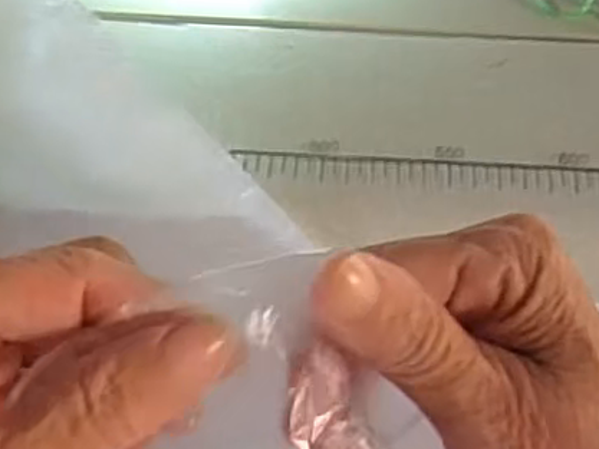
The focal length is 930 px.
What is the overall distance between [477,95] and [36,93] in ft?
0.566

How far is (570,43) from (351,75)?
0.097 meters

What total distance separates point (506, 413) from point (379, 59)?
212 mm

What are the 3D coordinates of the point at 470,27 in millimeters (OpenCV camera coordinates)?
(75, -86, 398)

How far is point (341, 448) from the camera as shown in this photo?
0.226 meters

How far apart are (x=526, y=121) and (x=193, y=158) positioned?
0.134 m

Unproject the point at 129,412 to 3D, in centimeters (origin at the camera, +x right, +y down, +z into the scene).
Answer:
(-3.3, 3.7, 19.6)

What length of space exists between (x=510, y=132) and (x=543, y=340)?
0.561 feet

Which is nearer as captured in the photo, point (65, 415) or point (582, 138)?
point (65, 415)

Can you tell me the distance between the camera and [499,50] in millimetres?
390

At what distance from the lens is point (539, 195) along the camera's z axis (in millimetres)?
360

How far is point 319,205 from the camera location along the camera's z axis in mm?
361

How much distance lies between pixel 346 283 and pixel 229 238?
0.166 meters

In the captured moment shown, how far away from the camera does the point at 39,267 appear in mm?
204

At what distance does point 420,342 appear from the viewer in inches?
8.06

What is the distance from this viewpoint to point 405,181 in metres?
0.366

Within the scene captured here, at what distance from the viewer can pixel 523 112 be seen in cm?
37.3

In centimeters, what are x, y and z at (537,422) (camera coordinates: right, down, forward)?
(5.3, 4.4, 20.9)

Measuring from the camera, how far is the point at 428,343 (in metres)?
0.205
